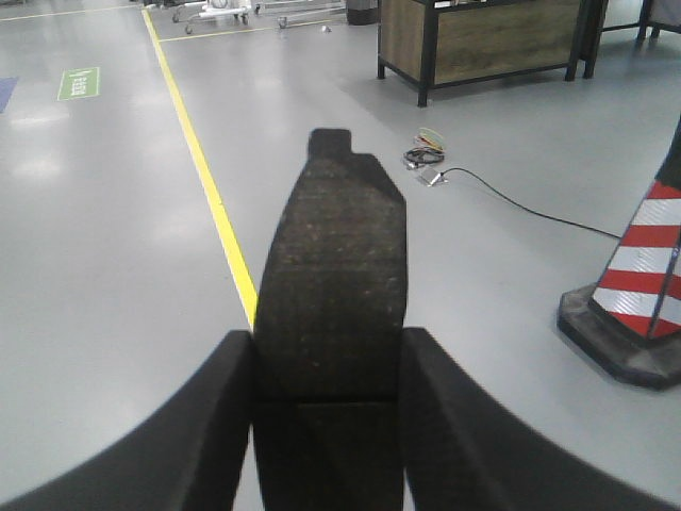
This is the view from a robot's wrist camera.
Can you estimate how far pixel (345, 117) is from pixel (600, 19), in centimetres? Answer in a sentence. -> The straight-line distance between pixel (600, 19) and pixel (345, 117) is 167.1 centimetres.
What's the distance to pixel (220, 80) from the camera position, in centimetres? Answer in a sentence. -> The camera sees pixel (220, 80) at a depth of 366.9 centimetres.
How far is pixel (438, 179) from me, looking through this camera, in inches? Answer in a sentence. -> Measured from the camera, pixel (438, 179) is 91.6 inches away.
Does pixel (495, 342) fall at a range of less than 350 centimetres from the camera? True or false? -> True.
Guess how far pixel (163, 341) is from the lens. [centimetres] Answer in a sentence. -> Pixel (163, 341) is at a depth of 154.7 centimetres.
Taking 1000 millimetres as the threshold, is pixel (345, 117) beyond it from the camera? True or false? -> True.
